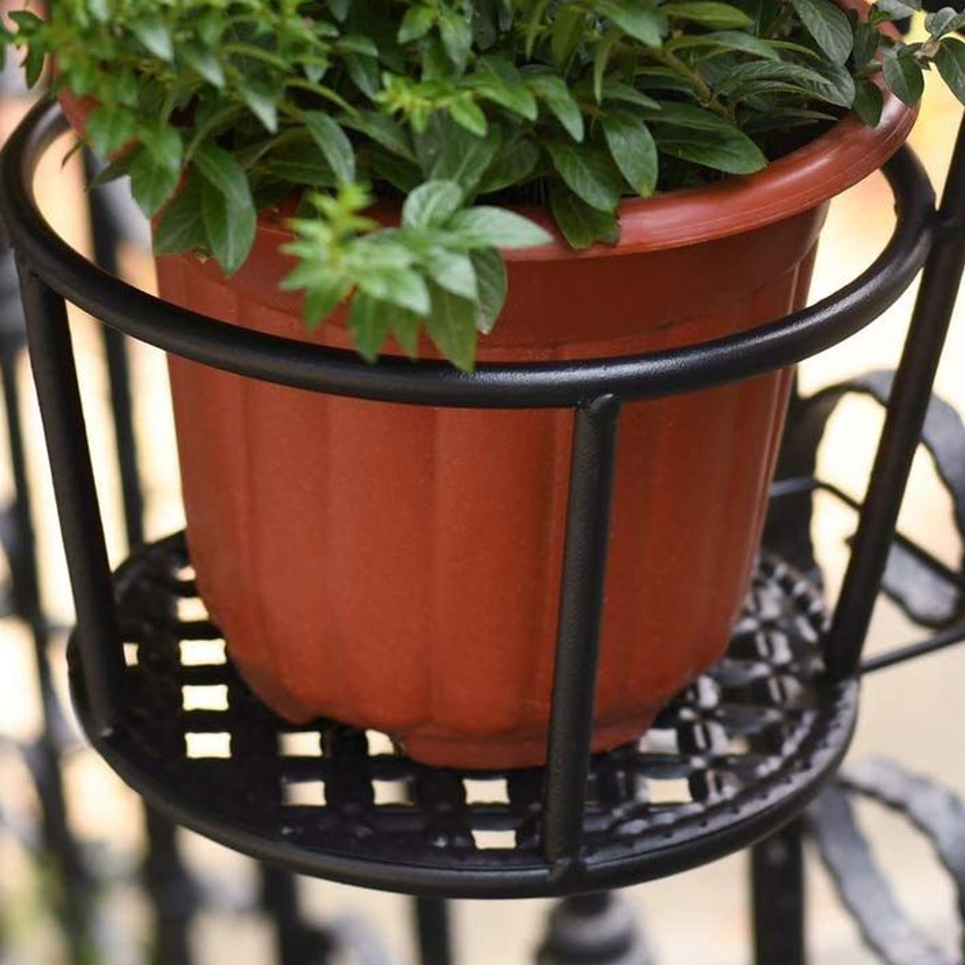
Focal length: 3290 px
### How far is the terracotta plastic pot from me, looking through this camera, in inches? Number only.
26.7

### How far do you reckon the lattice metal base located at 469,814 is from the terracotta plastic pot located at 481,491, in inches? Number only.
3.1

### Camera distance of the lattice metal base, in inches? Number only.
27.8

